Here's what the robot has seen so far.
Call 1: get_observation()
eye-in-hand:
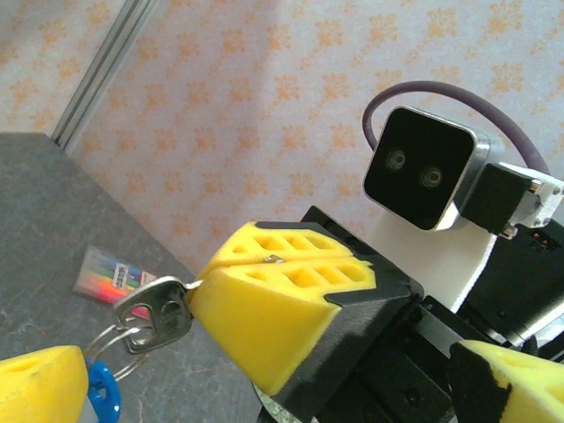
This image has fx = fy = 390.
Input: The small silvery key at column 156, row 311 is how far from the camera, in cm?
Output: The camera sees the small silvery key at column 156, row 311 at a depth of 10 cm.
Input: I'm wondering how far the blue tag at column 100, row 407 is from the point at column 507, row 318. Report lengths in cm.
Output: Straight-line distance, the point at column 507, row 318 to the blue tag at column 100, row 407: 19 cm.
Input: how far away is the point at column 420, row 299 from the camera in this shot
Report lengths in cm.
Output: The point at column 420, row 299 is at a depth of 15 cm.
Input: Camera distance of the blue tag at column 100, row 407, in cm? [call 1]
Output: The camera sees the blue tag at column 100, row 407 at a depth of 10 cm.
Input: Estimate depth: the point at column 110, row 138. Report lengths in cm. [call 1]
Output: From the lens, the point at column 110, row 138 is about 85 cm away.
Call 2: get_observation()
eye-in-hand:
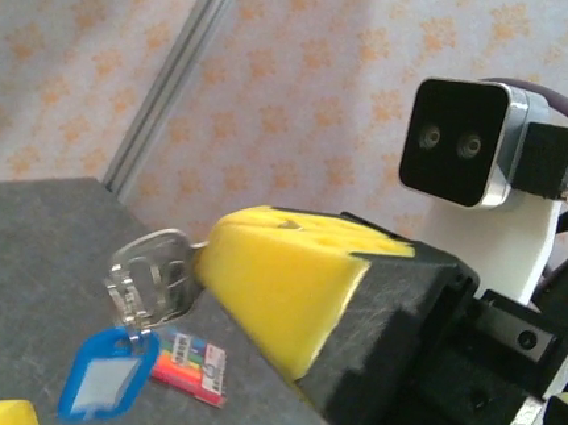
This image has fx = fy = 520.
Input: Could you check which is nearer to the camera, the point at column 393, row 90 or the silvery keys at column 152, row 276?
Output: For the point at column 393, row 90 versus the silvery keys at column 152, row 276, closer to the camera is the silvery keys at column 152, row 276.
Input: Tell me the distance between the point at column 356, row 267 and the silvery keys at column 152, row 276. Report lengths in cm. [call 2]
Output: The point at column 356, row 267 and the silvery keys at column 152, row 276 are 5 cm apart.
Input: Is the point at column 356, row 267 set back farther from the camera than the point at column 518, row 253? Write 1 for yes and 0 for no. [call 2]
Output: 0
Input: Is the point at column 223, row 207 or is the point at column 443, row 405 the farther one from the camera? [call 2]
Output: Of the point at column 223, row 207 and the point at column 443, row 405, the more distant from the viewpoint is the point at column 223, row 207.
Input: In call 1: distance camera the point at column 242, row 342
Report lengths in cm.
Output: The point at column 242, row 342 sits 11 cm from the camera.
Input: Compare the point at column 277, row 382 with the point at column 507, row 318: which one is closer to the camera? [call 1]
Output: Looking at the point at column 277, row 382 and the point at column 507, row 318, the camera sits closer to the point at column 277, row 382.
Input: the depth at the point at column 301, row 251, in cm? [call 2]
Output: The point at column 301, row 251 sits 13 cm from the camera.
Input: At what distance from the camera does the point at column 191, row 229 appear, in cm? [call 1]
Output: The point at column 191, row 229 has a depth from the camera of 85 cm.
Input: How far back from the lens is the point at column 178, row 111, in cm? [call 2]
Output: From where the picture was taken, the point at column 178, row 111 is about 94 cm away.
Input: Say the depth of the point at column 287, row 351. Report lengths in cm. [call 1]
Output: Seen from the camera, the point at column 287, row 351 lies at a depth of 11 cm.
